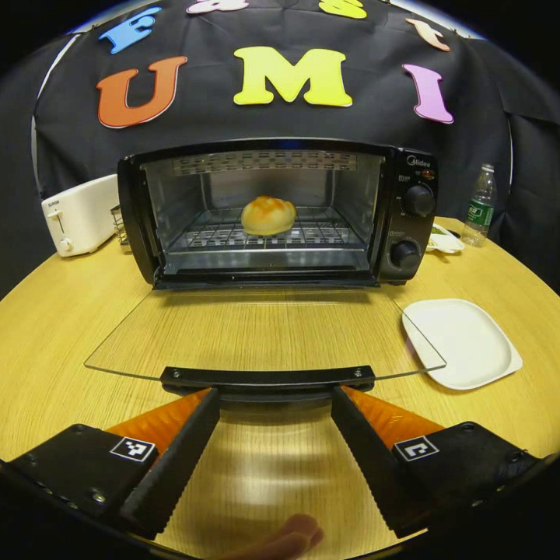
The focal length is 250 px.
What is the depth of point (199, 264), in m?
0.297
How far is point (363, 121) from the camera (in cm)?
51.3
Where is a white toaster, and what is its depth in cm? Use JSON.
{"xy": [75, 208], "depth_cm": 33.6}
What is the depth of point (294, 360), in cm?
20.8
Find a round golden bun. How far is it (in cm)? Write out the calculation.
Position in the image: (269, 212)
Edge pixels: (241, 215), (295, 215)
Apparent span = 295 - 241 = 54 px
Actual span ≈ 6.7 cm
Distance = focal length · actual span / apparent span = 250 · 6.7 / 54 = 31.0 cm
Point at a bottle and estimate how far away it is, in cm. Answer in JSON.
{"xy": [480, 204], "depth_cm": 34.9}
